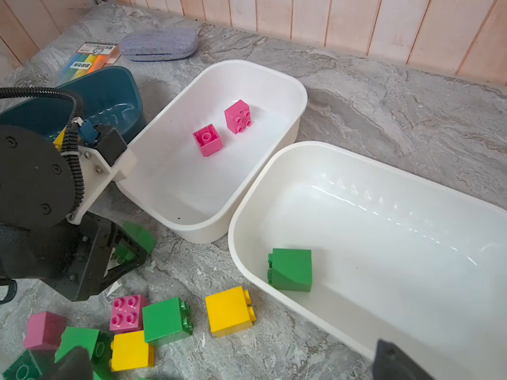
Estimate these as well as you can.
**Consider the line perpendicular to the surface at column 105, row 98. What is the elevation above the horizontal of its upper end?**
12°

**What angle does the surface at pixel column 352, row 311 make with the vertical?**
89°

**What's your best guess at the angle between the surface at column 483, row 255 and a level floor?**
85°

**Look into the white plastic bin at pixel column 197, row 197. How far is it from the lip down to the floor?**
6.2 cm

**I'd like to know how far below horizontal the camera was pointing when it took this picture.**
56°

